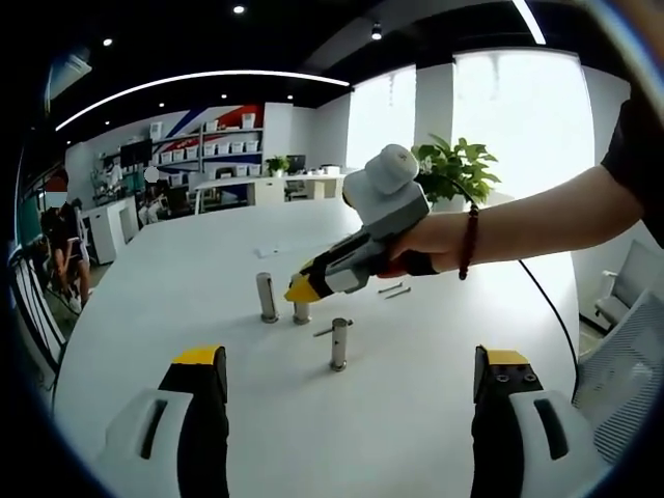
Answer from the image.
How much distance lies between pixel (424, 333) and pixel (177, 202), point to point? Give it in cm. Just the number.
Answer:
455.6
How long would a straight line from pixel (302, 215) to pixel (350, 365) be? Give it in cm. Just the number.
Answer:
68.2
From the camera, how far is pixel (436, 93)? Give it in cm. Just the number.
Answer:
221.5
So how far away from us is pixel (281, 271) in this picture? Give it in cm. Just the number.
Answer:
40.0
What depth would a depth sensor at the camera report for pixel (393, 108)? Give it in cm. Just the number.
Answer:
305.2
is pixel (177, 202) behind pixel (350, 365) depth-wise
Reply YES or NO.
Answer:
YES
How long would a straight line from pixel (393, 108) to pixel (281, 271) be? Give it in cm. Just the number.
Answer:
373.3
